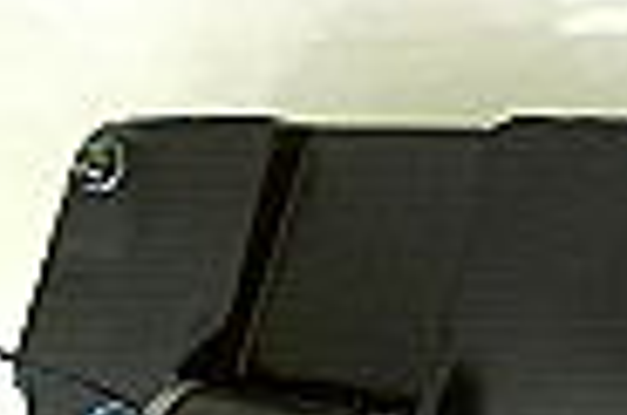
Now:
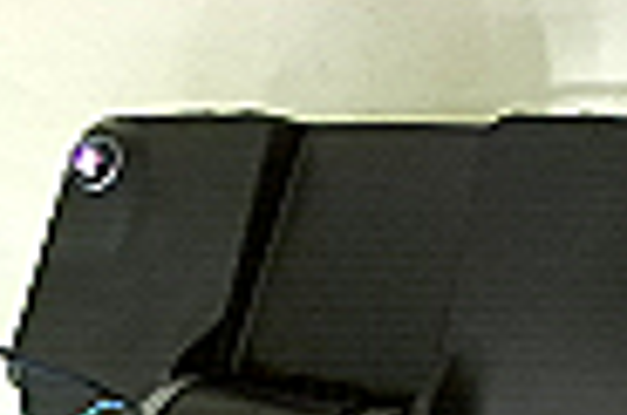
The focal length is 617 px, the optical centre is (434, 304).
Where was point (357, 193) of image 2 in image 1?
[362, 196]
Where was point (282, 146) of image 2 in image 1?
[286, 151]
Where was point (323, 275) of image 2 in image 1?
[328, 277]
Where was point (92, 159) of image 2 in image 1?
[97, 160]
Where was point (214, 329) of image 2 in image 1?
[221, 329]
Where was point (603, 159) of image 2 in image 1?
[608, 162]
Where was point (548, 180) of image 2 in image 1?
[553, 183]
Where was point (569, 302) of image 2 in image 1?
[574, 305]
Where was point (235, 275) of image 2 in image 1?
[240, 277]
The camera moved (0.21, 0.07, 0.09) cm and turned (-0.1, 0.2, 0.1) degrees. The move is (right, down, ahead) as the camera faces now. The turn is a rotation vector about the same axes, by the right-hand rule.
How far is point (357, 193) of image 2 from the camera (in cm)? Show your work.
In image 1: (362, 196)
Lens distortion: small
With the camera's turn undone = (362, 196) rotated by (0.1, -0.2, -0.1) degrees = (360, 195)
Shift in x = 360 − 357 = 3 px, too small to triangulate
Depth by eye ≈ 54.1 cm
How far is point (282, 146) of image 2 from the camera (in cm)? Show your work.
In image 1: (286, 151)
Lens distortion: small
With the camera's turn undone = (286, 151) rotated by (0.1, -0.2, -0.1) degrees = (283, 150)
Shift in y = 150 − 146 = 4 px, too small to triangulate
Depth by eye ≈ 55.3 cm
